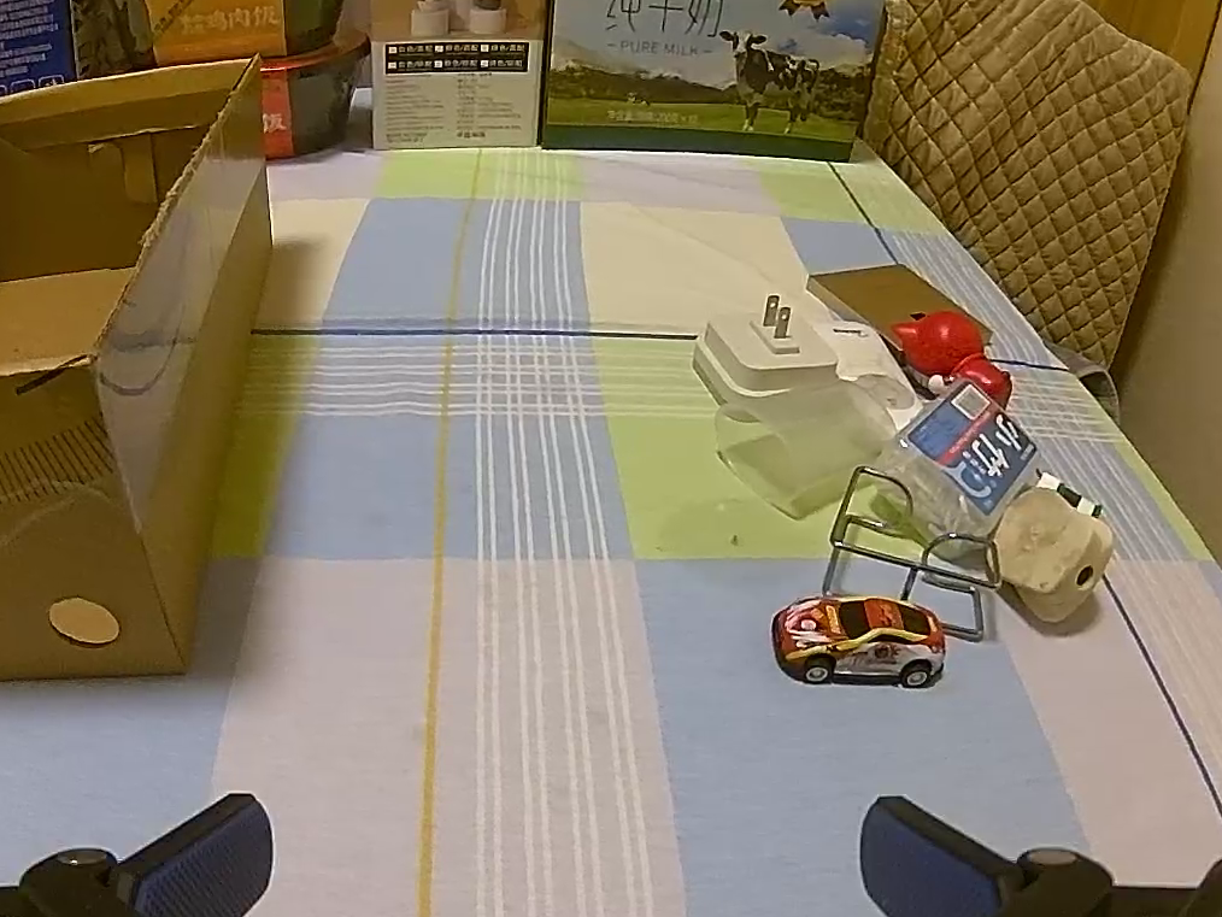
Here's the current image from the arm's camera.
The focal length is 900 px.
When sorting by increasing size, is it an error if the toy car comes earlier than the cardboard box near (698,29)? No.
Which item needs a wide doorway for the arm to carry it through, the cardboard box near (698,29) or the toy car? The cardboard box.
